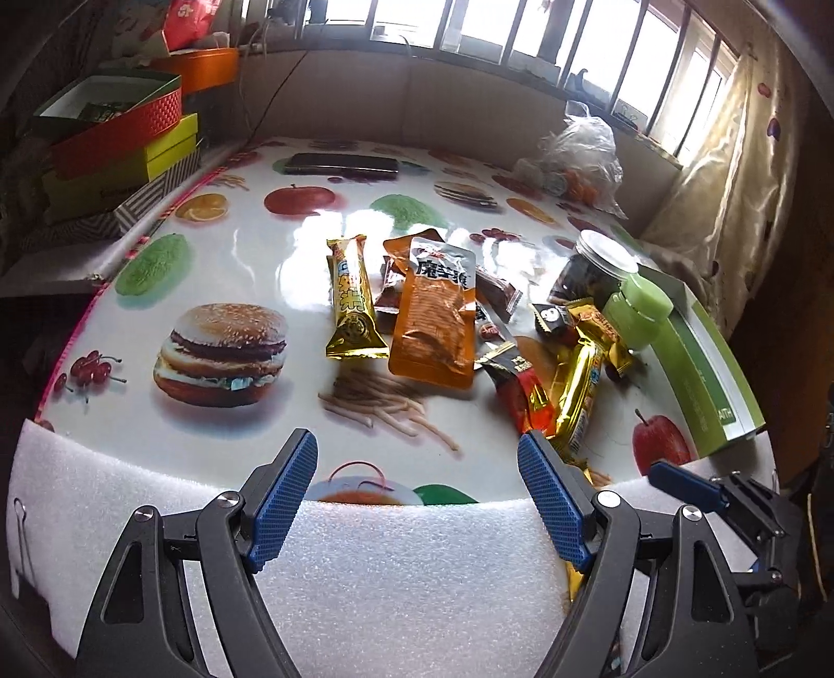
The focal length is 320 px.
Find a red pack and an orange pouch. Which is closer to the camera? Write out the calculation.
Red pack: at (527, 397), depth: about 18.4 cm
Orange pouch: at (436, 318), depth: about 20.6 cm
Depths: 18.4 < 20.6
Closer to the camera: red pack
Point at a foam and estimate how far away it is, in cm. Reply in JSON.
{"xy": [412, 574], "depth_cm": 12.1}
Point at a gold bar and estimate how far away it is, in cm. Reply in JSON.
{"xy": [352, 303], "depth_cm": 19.3}
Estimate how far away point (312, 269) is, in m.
0.24
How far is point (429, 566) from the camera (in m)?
0.12
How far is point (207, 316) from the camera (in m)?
0.19
